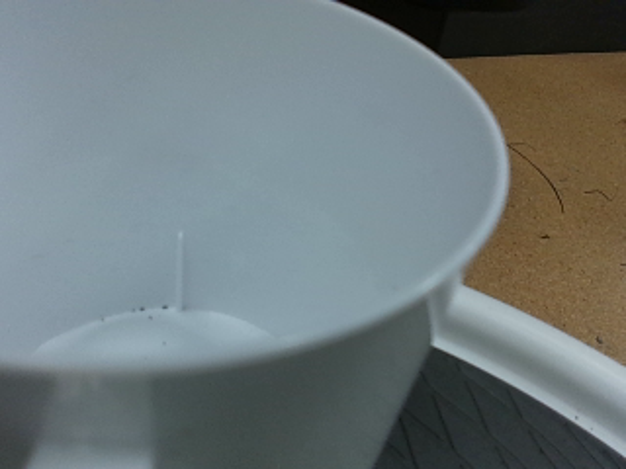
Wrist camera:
the surface at 578,92 compared to the surface at 595,370, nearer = surface at 595,370
the surface at 276,18 compared to the surface at 540,24, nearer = surface at 276,18
the surface at 484,309 compared to the surface at 519,176, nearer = surface at 484,309
the surface at 533,258 depth value (inches) = 19.3
Euclidean the surface at 533,258–the surface at 595,370 (inches) = 14.6
